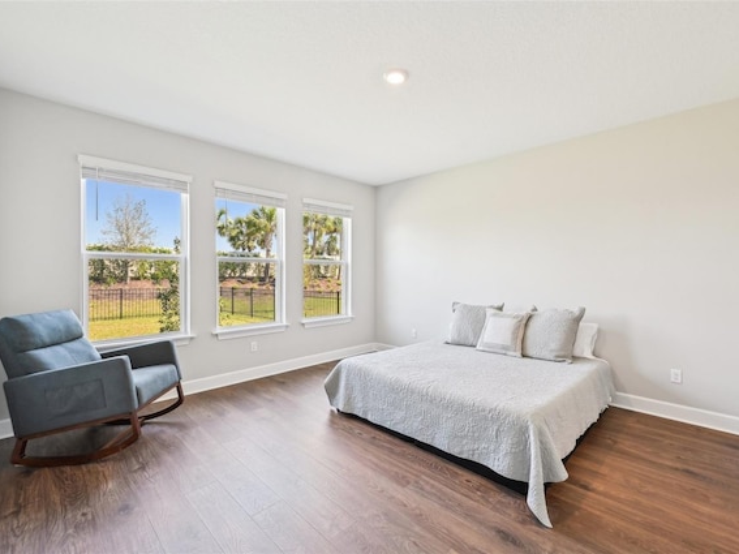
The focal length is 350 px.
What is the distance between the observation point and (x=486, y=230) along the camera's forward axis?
4.07 m

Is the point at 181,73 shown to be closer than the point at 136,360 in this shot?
Yes

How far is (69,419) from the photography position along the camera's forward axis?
2298 mm

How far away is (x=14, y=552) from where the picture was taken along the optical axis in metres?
1.60

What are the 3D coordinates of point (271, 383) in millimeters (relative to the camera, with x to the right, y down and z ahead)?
(-1032, 1144, 3830)

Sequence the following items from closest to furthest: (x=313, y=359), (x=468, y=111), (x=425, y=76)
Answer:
(x=425, y=76), (x=468, y=111), (x=313, y=359)

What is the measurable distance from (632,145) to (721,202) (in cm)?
82

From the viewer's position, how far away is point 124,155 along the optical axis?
3231mm

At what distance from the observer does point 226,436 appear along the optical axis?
2.65m

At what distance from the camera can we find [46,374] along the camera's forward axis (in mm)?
2278

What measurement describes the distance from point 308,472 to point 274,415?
0.95m

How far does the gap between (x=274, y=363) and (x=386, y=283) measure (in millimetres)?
1945

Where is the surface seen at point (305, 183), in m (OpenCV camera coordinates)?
(-0.79, -1.19, 4.51)

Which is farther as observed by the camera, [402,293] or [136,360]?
[402,293]

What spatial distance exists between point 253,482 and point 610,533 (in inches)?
72.8

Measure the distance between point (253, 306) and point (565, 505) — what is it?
343 cm

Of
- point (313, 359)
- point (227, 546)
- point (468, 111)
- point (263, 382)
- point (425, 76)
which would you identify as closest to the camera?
point (227, 546)

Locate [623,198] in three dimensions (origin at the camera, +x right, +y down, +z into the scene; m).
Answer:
(2.32, -0.71, 3.07)

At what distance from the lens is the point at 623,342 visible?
10.0 feet

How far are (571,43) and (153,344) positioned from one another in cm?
368

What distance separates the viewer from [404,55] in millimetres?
2140

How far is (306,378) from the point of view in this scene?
4004mm

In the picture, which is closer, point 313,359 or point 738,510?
point 738,510
